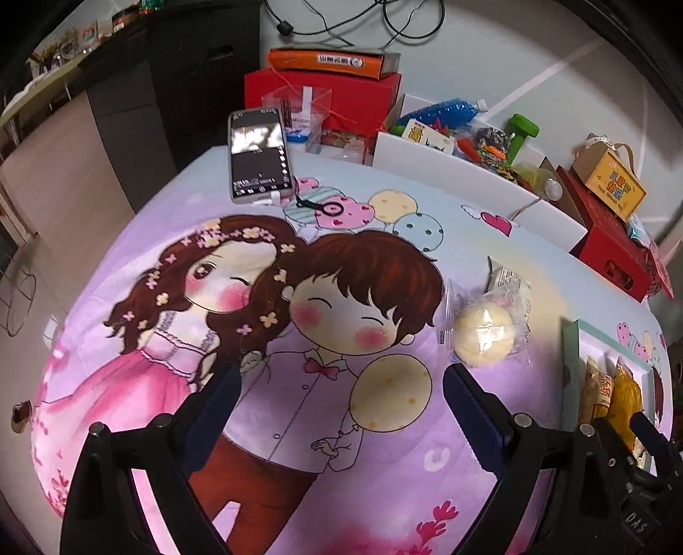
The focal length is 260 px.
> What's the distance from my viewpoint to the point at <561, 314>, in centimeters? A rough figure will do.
25
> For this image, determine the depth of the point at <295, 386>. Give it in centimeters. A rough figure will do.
18
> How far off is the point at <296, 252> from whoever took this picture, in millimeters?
242
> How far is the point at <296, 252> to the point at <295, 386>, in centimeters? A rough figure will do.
12
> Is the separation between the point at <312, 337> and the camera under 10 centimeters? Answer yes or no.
No
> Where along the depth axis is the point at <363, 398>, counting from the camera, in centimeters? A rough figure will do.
18
